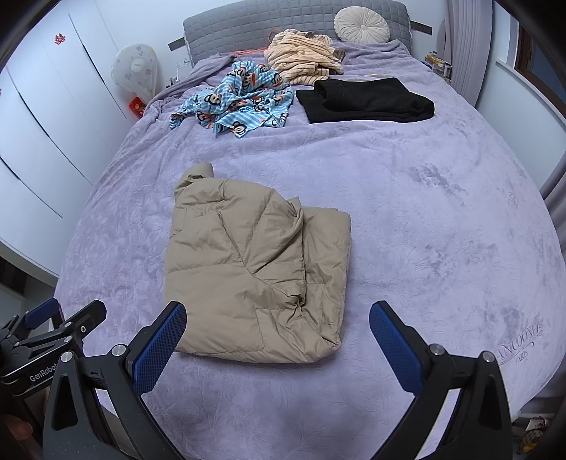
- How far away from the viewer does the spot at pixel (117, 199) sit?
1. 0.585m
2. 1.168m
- 1
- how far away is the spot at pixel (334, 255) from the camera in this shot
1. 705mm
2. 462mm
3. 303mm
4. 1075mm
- 3
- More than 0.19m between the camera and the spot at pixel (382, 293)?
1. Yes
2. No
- 1
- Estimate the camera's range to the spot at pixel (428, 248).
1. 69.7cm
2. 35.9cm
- 2
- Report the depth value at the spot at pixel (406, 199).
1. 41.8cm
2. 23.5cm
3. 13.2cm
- 1
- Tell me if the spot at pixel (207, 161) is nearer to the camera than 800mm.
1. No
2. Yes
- 2
